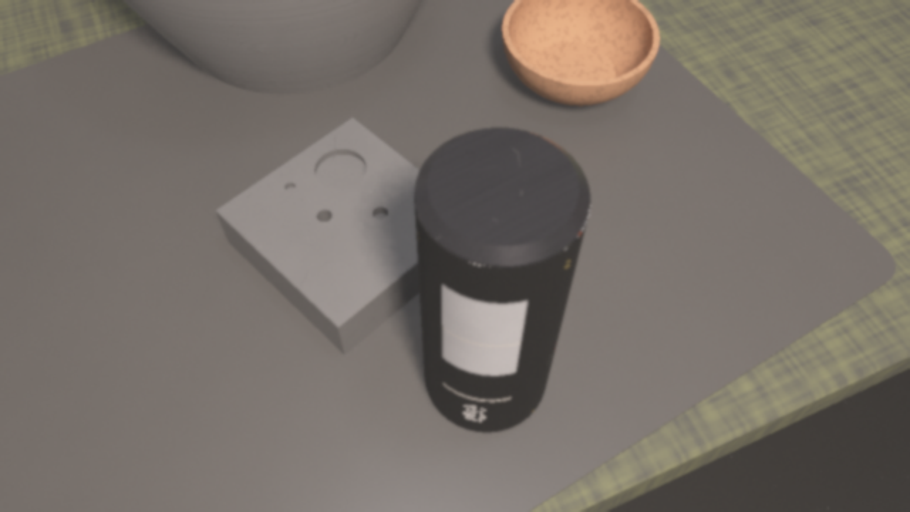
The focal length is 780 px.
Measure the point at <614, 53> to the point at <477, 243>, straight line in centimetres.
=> 27.1 centimetres.
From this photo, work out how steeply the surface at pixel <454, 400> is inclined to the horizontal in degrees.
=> 90 deg.
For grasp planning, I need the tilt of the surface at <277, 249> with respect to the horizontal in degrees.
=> 0 deg.
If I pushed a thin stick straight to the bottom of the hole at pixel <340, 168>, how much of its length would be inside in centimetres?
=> 0.4 centimetres.
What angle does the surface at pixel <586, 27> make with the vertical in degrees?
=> 42 deg.
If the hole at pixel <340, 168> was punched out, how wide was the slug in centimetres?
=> 2.5 centimetres.
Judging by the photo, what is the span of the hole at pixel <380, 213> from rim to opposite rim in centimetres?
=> 0.7 centimetres.
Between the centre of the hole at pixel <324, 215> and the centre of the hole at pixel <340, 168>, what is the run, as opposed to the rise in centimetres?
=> 2.9 centimetres.
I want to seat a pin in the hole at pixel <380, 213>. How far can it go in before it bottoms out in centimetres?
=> 0.5 centimetres.
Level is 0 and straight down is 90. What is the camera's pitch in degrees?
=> 56 deg.
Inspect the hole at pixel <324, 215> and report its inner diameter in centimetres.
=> 0.7 centimetres.
